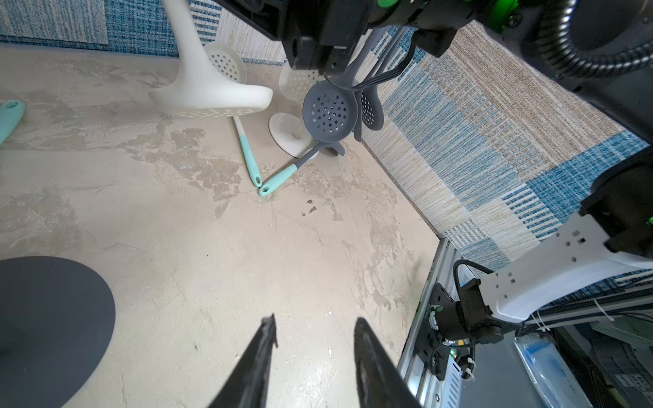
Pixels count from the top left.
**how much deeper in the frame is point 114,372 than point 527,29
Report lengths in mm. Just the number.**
81

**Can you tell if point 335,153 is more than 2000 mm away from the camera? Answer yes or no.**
no

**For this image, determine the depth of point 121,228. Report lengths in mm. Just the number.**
277

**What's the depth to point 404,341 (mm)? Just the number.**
422

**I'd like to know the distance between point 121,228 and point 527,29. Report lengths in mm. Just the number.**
409

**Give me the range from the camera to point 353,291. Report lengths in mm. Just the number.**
418

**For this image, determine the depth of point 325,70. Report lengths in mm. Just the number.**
117

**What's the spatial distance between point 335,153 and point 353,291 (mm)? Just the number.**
340

